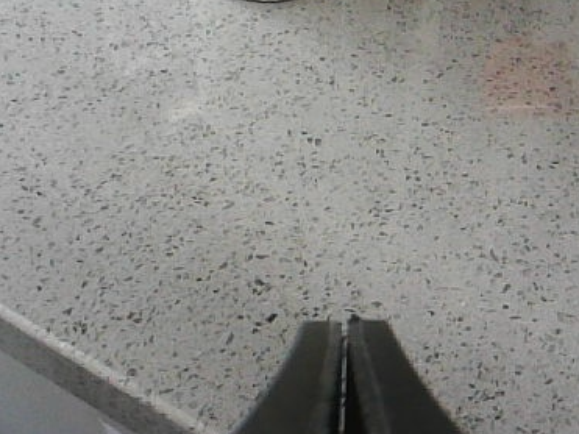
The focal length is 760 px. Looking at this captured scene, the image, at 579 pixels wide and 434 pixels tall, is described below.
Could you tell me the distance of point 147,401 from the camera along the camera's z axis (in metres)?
0.224

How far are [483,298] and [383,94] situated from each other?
9.6 cm

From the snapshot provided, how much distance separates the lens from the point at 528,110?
29.3 cm

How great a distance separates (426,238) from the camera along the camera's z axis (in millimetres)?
257

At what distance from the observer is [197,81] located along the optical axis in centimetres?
30.1

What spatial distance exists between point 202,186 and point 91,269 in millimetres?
46

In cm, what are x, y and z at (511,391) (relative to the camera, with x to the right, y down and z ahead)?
(6.6, 5.2, 22.5)

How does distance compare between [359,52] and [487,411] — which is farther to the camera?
[359,52]

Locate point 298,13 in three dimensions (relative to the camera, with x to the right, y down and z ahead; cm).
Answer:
(0.4, -8.7, 32.4)

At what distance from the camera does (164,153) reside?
0.279 meters

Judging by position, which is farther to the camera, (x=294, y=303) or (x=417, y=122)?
(x=417, y=122)

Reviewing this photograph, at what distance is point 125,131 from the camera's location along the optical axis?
28.6 centimetres

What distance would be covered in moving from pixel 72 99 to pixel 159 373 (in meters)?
0.120

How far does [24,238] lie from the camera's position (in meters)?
0.260

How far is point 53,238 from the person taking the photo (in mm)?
259

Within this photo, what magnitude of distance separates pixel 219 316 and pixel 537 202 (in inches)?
4.65

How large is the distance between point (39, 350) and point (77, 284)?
0.074ft

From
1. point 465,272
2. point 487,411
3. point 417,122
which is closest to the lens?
point 487,411

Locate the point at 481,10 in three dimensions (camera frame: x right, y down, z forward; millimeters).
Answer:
(84, -91, 327)

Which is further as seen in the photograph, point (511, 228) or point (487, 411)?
point (511, 228)

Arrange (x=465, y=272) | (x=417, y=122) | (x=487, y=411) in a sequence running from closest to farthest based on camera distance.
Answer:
(x=487, y=411) → (x=465, y=272) → (x=417, y=122)

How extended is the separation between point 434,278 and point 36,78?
0.170 meters

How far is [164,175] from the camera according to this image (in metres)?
0.274
